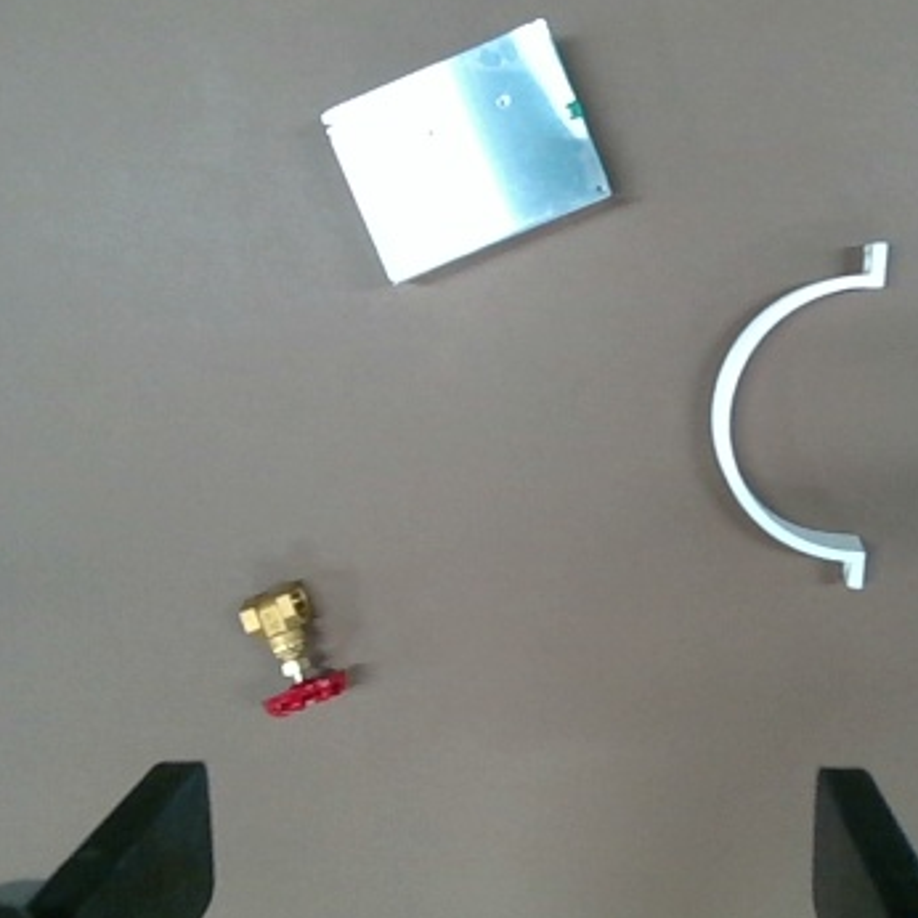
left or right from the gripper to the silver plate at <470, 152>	left
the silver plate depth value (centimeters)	55.2
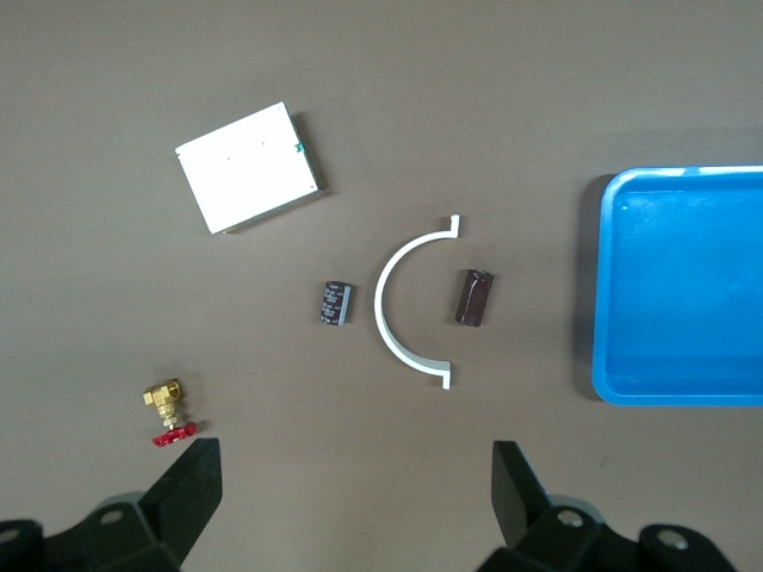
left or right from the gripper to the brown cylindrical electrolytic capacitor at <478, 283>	right
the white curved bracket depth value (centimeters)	53.7
